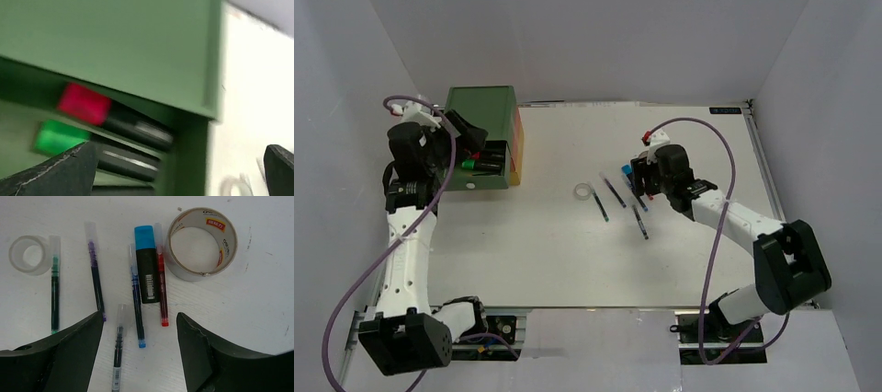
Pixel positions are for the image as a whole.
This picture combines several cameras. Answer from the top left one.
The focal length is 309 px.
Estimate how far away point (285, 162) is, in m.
0.119
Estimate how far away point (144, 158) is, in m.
0.278
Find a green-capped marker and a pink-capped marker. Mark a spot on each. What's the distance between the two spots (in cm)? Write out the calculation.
Green-capped marker: at (61, 139), depth: about 24.1 cm
Pink-capped marker: at (85, 103), depth: about 25.4 cm
Offset across the image: about 3.1 cm
Depth offset = 25.4 - 24.1 = 1.3 cm
Straight-line distance = sqrt(offset across the image^2 + depth offset^2) = sqrt(3.1^2 + 1.3^2) = 3.4 cm
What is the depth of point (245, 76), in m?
0.603
